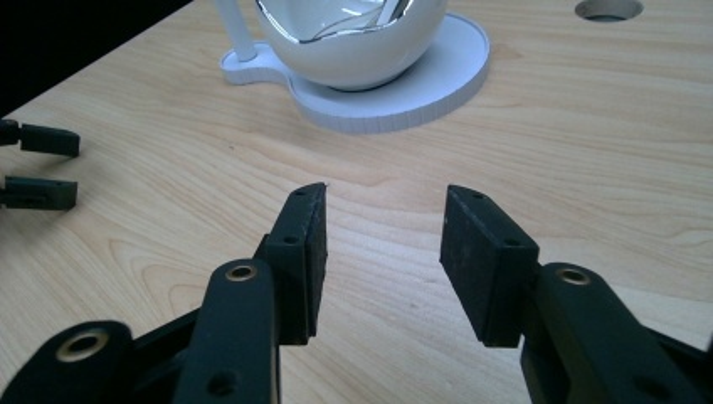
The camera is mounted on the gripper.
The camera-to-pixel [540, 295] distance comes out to 6.9 cm.
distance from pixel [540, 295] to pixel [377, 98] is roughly 22.2 cm
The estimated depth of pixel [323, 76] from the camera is 25.2 cm.
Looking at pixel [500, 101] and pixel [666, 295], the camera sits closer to pixel [666, 295].
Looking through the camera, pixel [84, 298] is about 22.5 cm away.
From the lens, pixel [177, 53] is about 44.0 cm away.
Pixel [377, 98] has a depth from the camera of 26.9 cm.
